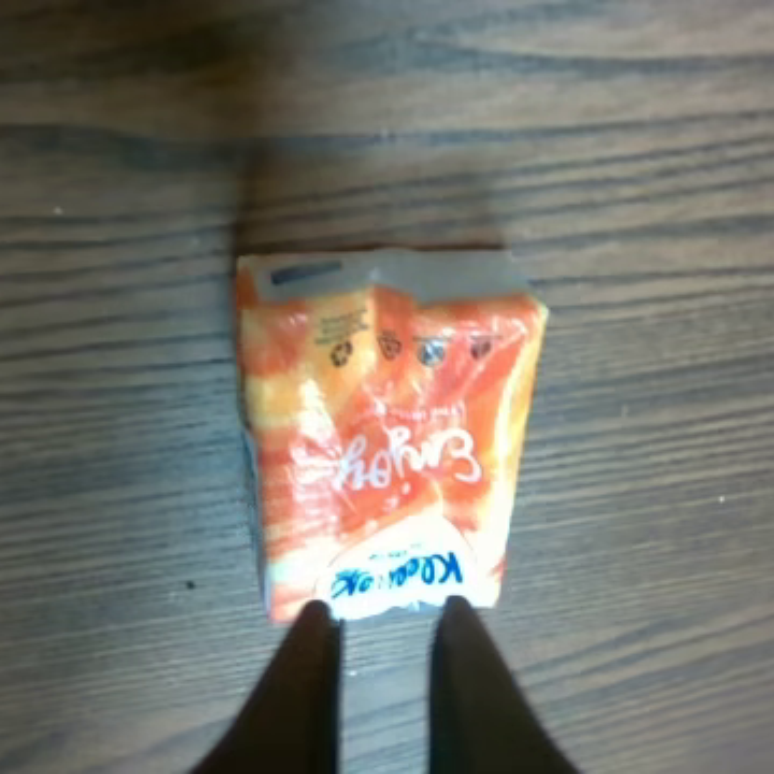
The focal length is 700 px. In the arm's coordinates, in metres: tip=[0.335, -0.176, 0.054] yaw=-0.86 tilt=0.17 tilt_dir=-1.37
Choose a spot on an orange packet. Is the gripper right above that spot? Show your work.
Orange packet: pixel (390, 334)
Spot straight below the gripper: (342, 476)
Offset right in the picture ≈ 0.009 m
Offset up in the picture ≈ 0.025 m
Picture right, in the arm's axes = (cos(yaw), sin(yaw)) = (cos(-0.86), sin(-0.86)) = (0.652, -0.758)
Picture up, in the arm's axes = (-sin(yaw), cos(yaw)) = (0.758, 0.652)
Move = offset right × picture right + offset up × picture up = 0.009 × (0.652, -0.758) + 0.025 × (0.758, 0.652) = (0.025, 0.009) m
New position = tip + move = (0.335, -0.176) + (0.025, 0.009) = (0.360, -0.167) m
Distance to move = √(0.025² + 0.009²) = 0.027 m
Lined up (within 0.02 m)? 0.027 ≥ 0.02, so no
